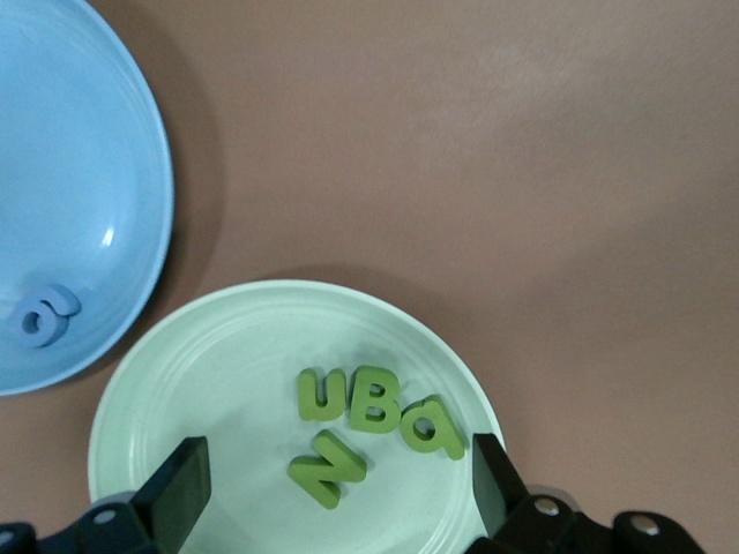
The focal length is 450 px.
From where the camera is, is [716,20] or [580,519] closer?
[580,519]

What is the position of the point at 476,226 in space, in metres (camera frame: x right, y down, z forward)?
(0.050, -0.025, 0.214)

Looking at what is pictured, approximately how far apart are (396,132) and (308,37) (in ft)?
0.198

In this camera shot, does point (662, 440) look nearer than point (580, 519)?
No

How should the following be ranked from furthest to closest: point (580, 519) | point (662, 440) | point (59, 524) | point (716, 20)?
point (59, 524) → point (662, 440) → point (716, 20) → point (580, 519)

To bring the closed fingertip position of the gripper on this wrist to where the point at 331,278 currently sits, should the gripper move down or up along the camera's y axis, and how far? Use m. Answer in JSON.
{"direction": "up", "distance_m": 0.060}

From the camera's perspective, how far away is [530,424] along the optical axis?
0.225m

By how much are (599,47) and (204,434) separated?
267 mm

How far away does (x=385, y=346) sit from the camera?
0.706 feet

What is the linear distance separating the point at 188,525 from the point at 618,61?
0.249 meters

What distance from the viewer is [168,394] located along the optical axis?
8.76 inches

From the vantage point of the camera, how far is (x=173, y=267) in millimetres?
225

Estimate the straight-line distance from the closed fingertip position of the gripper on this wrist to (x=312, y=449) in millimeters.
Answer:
72

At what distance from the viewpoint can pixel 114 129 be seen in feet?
0.691

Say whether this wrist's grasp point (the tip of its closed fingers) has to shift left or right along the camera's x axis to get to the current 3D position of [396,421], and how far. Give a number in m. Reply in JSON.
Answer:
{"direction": "right", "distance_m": 0.023}

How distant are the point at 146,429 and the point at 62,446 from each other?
6.0 centimetres

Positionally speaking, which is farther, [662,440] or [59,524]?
[59,524]

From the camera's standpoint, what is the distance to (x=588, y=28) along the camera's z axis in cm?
20.0

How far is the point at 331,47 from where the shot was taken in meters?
0.208

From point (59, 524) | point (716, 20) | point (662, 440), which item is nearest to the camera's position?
point (716, 20)

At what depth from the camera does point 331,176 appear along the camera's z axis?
21.5 centimetres

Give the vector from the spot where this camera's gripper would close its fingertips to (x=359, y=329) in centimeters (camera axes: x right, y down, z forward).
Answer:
(0.5, -3.6, 5.0)

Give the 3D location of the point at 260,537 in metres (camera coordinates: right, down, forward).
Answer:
(-0.059, 0.137, 0.236)

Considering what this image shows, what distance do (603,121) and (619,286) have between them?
78 mm

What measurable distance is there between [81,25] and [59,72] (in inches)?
1.09

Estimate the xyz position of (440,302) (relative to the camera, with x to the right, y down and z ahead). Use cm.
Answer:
(3.4, 1.2, 22.0)

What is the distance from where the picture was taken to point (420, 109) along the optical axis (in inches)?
8.24
